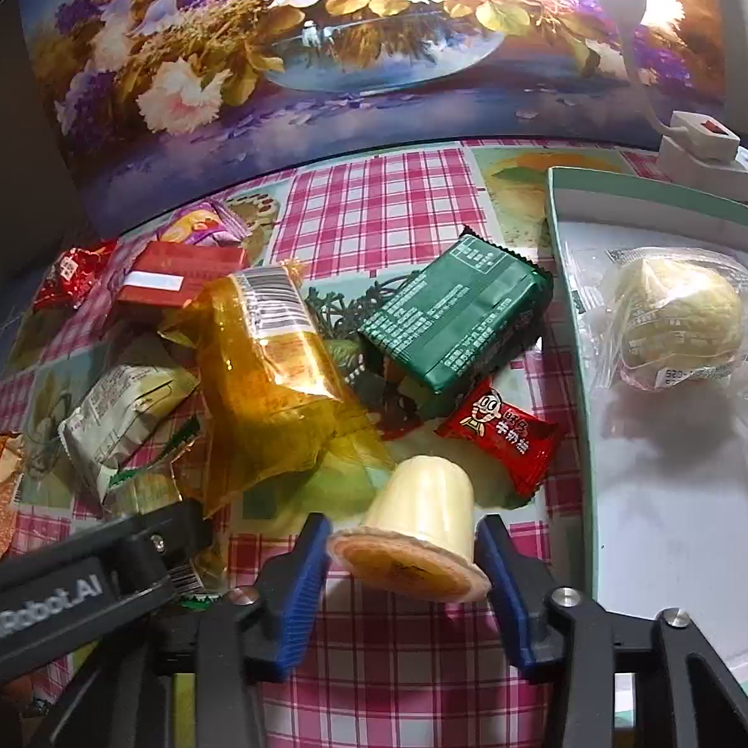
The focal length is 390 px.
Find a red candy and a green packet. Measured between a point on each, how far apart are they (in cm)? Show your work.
Red candy: at (518, 438), depth ≈ 12.5 cm
Green packet: at (455, 322), depth ≈ 13.3 cm
Gap in the image plane ≈ 4.6 cm
Depth gap = 13.3 - 12.5 = 0.8 cm
Total distance = √(gap in the image plane² + depth gap²) = √(4.6² + 0.8²) = 4.7 cm
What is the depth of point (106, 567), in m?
0.06
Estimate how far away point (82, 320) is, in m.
0.23
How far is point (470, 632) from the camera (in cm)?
11.5
